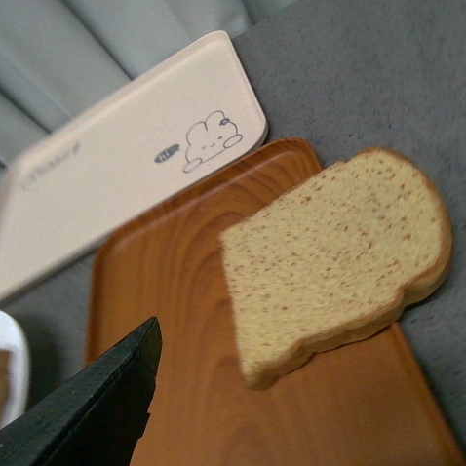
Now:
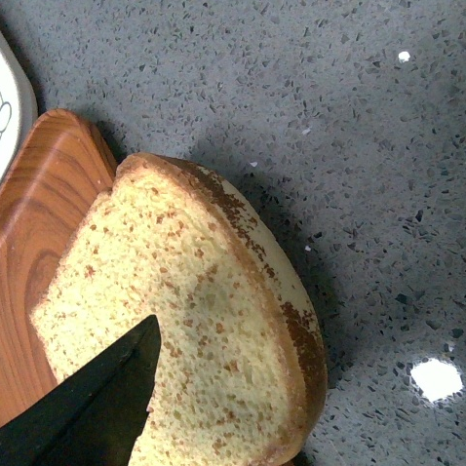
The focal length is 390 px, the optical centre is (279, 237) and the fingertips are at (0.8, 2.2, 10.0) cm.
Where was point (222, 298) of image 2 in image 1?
[410, 205]
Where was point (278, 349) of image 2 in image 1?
[441, 224]
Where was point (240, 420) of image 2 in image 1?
[402, 263]
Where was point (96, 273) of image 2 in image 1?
[313, 199]
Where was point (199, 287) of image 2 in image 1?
[396, 200]
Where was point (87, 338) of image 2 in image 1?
[280, 238]
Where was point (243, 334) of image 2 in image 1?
[419, 221]
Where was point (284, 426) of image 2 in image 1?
[433, 262]
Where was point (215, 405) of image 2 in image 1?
[386, 257]
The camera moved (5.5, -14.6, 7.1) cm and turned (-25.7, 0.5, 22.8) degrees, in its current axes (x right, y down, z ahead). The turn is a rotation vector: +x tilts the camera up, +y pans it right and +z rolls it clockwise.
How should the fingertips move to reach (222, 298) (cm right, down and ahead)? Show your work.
Match in image 1: (410, 205)
Lens distortion: small
Without the rotation = (410, 205) rotated by (25.7, -0.5, -22.8) degrees = (365, -48)
Parallax in y = -48 - 298 = -346 px
Pixels from centre = -48 - 237 = -285 px
Depth = (focal length × move down - pixels from centre × move ahead) / parallax = (390 × (-14.6) - (-285) × 7.1) / (-346) = (-5694 - (-2023.5)) / (-346) = -3670.5 / (-346) = 10.6 cm
Right of the camera = (x - centre x) × depth / focal length = (222 - 279) × 10.6 / 390 = -1.5 cm
Down from the camera = (y - centre y) × depth / focal length = (298 - 237) × 10.6 / 390 = 1.7 cm
From the fingertips = (right, down, depth) - fingertips = (-1.5, 1.7, 10.6) - (0.8, 2.2, 10.0) = (-2.3, -0.5, 0.6) cm
Would closing now pinch that exact spot? maybe
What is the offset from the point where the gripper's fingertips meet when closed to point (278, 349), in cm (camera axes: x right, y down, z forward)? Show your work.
Match in image 1: (441, 224)
Lens distortion: small
Without the rotation = (441, 224) rotated by (25.7, -0.5, -22.8) degrees = (405, -38)
Parallax in y = -38 - 349 = -387 px
Pixels from centre = -38 - 237 = -275 px
Depth = (focal length × move down - pixels from centre × move ahead) / parallax = (390 × (-14.6) - (-275) × 7.1) / (-387) = (-5694 - (-1952.5)) / (-387) = -3741.5 / (-387) = 9.7 cm
Right of the camera = (x - centre x) × depth / focal length = (278 - 279) × 9.7 / 390 = 0.0 cm
Down from the camera = (y - centre y) × depth / focal length = (349 - 237) × 9.7 / 390 = 2.8 cm
From the fingertips = (right, down, depth) - fingertips = (0.0, 2.8, 9.7) - (0.8, 2.2, 10.0) = (-0.8, 0.6, -0.3) cm
Would closing now pinch that exact spot? yes
